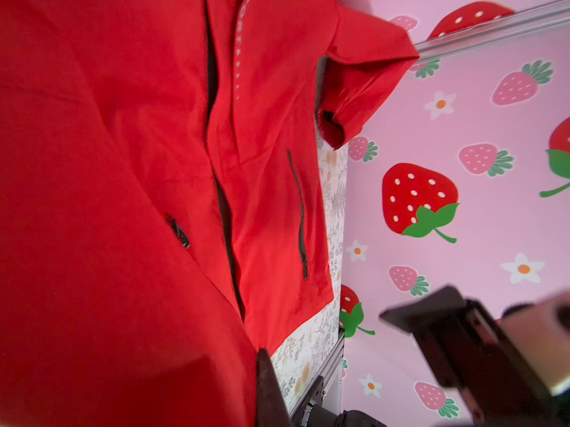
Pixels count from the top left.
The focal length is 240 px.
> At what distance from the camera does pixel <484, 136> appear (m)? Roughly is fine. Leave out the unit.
0.59
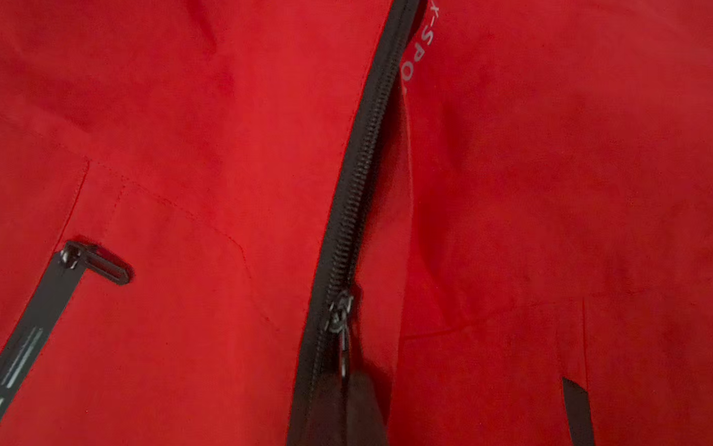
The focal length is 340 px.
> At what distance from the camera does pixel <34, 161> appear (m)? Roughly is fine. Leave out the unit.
0.12
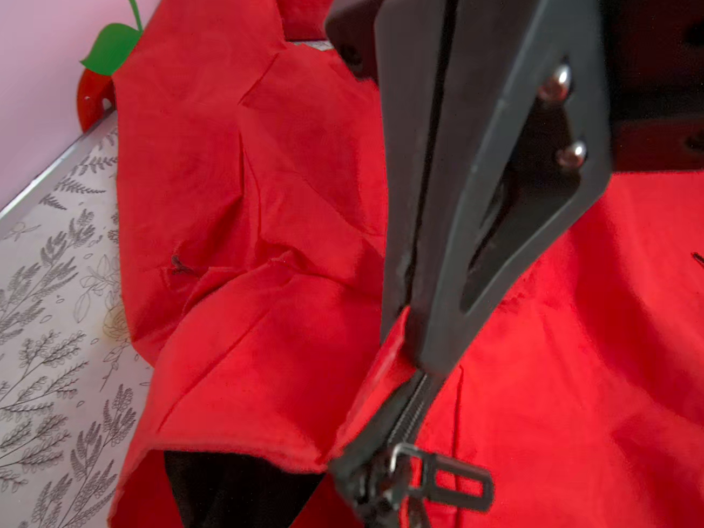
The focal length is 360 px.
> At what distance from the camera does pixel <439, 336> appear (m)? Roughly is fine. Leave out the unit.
0.08
